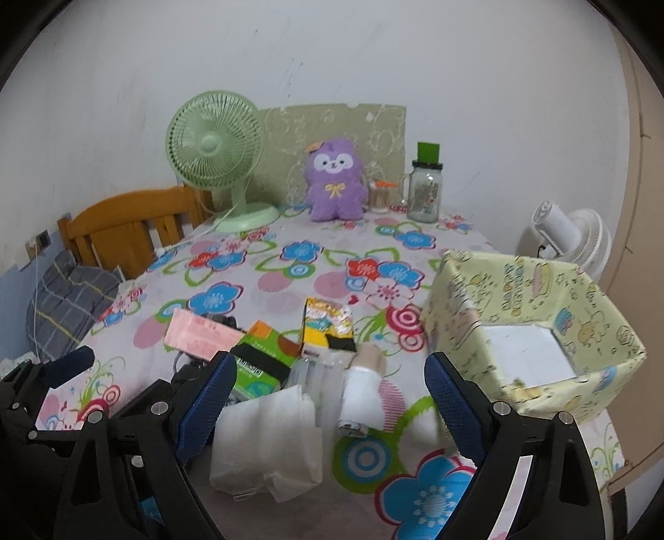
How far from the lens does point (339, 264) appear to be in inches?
15.85

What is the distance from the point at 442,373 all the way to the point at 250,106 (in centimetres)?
52.1

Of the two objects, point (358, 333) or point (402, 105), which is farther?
point (402, 105)

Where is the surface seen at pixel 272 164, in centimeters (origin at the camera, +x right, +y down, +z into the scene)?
(-15.8, -33.1, 63.8)

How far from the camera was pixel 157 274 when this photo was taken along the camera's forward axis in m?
0.406

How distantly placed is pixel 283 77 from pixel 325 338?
656mm

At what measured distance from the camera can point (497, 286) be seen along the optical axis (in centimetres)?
22.1

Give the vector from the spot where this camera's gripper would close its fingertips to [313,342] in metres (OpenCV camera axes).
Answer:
(-0.016, 0.014, 0.092)

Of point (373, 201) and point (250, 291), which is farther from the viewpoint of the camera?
point (373, 201)

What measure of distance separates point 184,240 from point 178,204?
221mm

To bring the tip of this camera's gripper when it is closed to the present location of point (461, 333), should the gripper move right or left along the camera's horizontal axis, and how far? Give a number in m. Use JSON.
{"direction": "right", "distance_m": 0.088}

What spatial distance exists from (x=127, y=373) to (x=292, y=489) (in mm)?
244

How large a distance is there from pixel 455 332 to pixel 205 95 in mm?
554

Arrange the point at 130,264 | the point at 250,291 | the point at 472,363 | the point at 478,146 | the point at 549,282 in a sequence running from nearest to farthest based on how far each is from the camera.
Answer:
the point at 472,363 → the point at 549,282 → the point at 250,291 → the point at 478,146 → the point at 130,264

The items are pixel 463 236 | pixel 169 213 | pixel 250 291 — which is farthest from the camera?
pixel 169 213

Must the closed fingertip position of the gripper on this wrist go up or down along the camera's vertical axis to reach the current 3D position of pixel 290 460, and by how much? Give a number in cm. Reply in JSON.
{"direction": "down", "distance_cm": 6.7}

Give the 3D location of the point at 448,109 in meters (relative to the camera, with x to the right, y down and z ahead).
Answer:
(0.317, -0.467, 0.513)

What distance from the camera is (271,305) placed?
32.4 cm

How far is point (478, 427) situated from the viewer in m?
0.060

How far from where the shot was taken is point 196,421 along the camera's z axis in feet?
0.222

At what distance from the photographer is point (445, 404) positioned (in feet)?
0.282

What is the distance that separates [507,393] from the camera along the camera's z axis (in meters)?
0.096

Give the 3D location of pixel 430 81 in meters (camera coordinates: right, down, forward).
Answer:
(0.262, -0.531, 0.475)

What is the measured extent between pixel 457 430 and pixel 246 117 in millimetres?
535

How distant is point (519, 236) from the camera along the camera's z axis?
686 mm

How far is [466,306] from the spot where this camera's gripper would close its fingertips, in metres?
0.097

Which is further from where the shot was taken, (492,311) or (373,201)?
(373,201)
